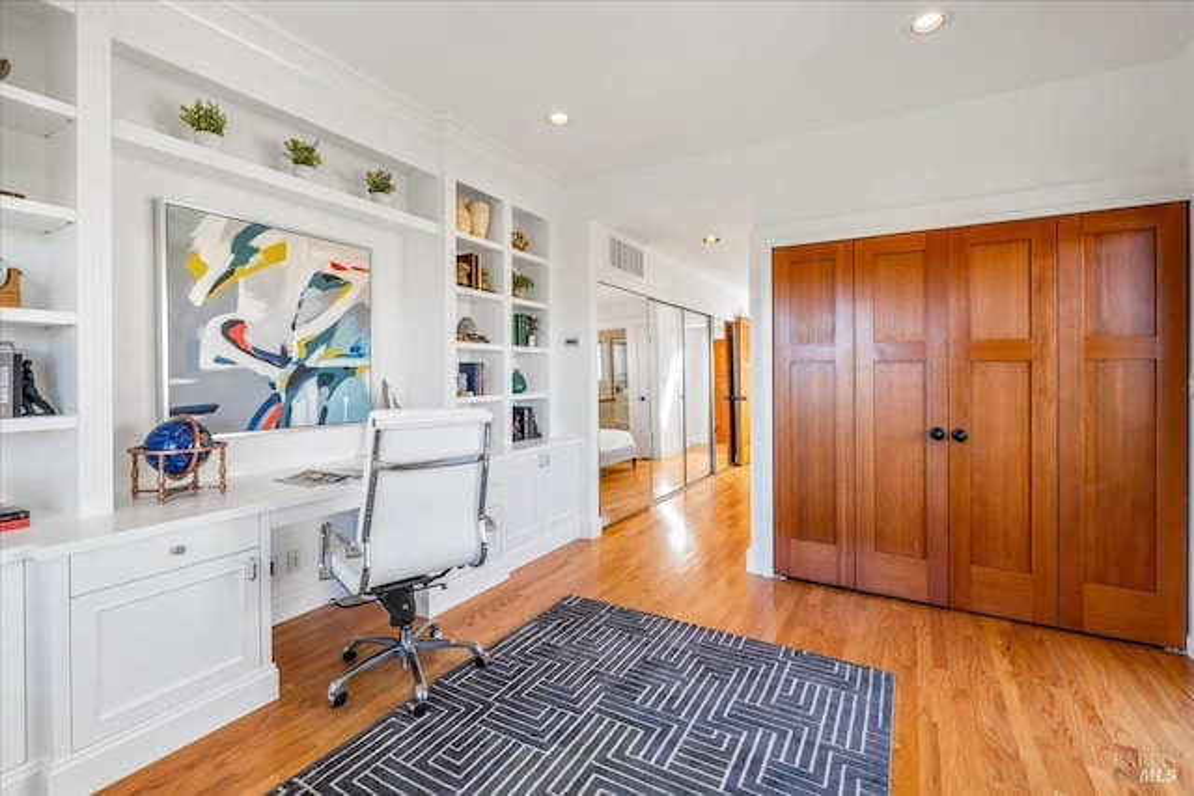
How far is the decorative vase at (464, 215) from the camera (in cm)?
372.1
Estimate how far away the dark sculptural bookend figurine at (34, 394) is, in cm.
195.0
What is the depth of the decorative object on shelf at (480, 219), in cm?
378.5
